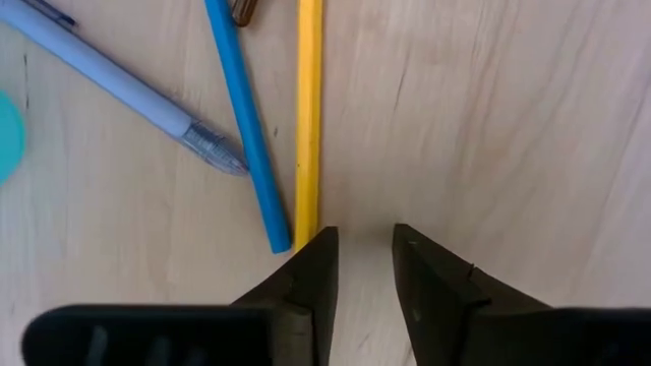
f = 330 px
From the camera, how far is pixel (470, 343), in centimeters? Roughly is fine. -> around 5 centimeters
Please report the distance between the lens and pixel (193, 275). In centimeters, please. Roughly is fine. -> around 12 centimeters
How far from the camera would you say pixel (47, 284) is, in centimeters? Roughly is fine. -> around 13 centimeters
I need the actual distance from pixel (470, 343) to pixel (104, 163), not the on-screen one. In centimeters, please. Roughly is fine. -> around 13 centimeters
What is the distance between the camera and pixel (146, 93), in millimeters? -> around 109 millimeters
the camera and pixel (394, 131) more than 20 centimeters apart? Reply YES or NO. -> NO
